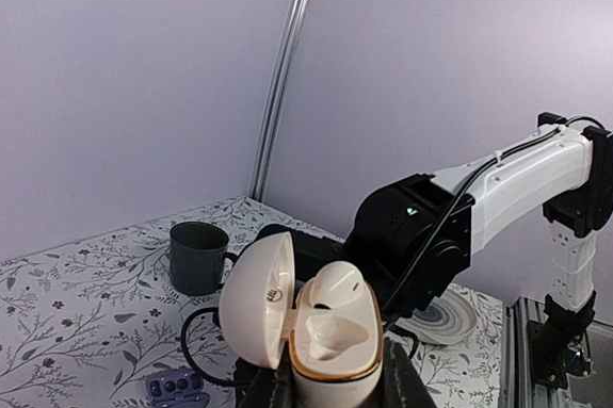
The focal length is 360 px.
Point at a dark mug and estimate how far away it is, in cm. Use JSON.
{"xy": [200, 254], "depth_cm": 47.5}
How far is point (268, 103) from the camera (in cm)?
92.6
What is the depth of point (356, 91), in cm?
84.6
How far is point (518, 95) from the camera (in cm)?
69.1
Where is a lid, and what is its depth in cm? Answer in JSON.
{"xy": [257, 296], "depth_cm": 7.5}
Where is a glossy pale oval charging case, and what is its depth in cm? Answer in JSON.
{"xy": [335, 342], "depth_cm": 7.6}
